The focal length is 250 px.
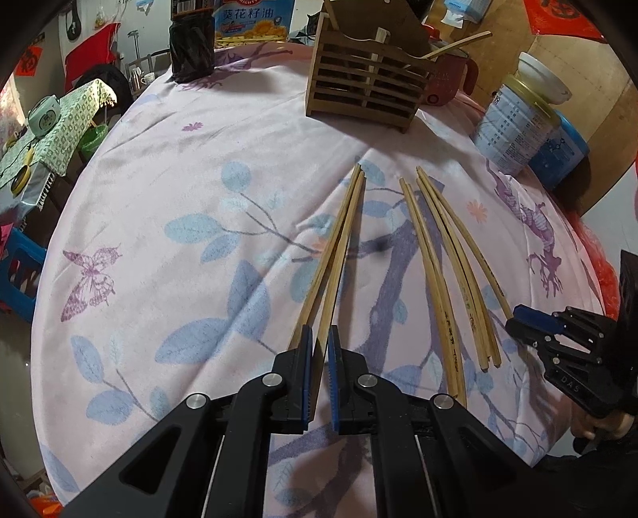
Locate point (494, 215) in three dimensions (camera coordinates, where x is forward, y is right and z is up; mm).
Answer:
(251, 223, 72)

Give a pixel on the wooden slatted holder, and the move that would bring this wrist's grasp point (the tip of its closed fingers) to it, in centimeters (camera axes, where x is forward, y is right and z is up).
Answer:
(358, 92), offset (10.4, 4.6, 24.9)

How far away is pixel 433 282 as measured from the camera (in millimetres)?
183

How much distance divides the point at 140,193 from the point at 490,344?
33.3 centimetres

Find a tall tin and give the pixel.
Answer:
[514,128]

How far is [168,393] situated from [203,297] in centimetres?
6.8

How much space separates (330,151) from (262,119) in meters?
0.095

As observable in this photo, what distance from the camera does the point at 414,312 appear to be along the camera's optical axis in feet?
0.560

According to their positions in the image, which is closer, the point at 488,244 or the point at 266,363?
the point at 266,363

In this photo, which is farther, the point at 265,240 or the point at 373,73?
the point at 373,73

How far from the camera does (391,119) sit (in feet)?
0.880

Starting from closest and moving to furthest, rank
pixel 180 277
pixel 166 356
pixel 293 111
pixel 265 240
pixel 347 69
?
pixel 166 356 → pixel 180 277 → pixel 265 240 → pixel 347 69 → pixel 293 111

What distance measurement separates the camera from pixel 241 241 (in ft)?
0.552

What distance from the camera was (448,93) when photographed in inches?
12.57

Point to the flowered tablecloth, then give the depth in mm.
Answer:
(159, 179), 178 mm

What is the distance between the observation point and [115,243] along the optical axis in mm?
144

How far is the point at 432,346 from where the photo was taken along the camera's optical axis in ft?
0.529

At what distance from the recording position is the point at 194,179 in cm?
18.5

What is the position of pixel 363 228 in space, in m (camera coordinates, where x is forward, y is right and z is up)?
(0.195, 0.035, 0.035)

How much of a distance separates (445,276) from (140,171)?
0.301 metres
